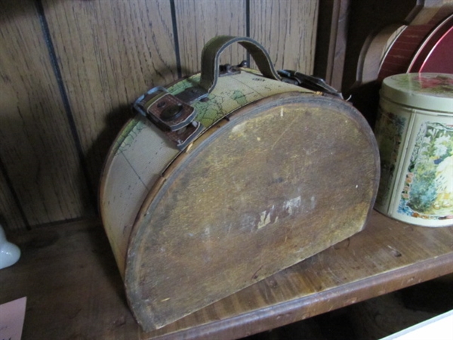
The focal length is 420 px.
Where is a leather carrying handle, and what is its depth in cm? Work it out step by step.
Position in the image: (219, 48)
Endpoints: (201, 61), (269, 56)
Span in the image = sqrt((269 - 201)^2 + (61 - 56)^2) = 68 px
Actual span ≈ 7.9 cm
Depth = focal length * actual span / span in the image = 420 * 7.9 / 68 = 48.8 cm
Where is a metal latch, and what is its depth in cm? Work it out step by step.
Position in the image: (170, 115)
Endpoints: (143, 94), (195, 137)
Span in the image = sqrt((195 - 143)^2 + (137 - 94)^2) = 67 px
Actual span ≈ 7.2 cm
Depth = focal length * actual span / span in the image = 420 * 7.2 / 67 = 45.1 cm
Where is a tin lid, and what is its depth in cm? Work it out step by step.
Position in the image: (420, 91)
Endpoints: (382, 86), (452, 94)
Span in the image = sqrt((452 - 382)^2 + (94 - 86)^2) = 70 px
Actual span ≈ 9.3 cm
Depth = focal length * actual span / span in the image = 420 * 9.3 / 70 = 55.8 cm
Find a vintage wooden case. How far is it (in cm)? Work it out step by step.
Position in the image: (231, 183)
Endpoints: (115, 256), (353, 109)
Span in the image = sqrt((353 - 115)^2 + (256 - 109)^2) = 280 px
Actual span ≈ 31.4 cm
Depth = focal length * actual span / span in the image = 420 * 31.4 / 280 = 47.1 cm
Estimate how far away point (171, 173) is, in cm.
41.2
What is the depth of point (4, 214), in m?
0.62
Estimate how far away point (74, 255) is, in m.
0.58
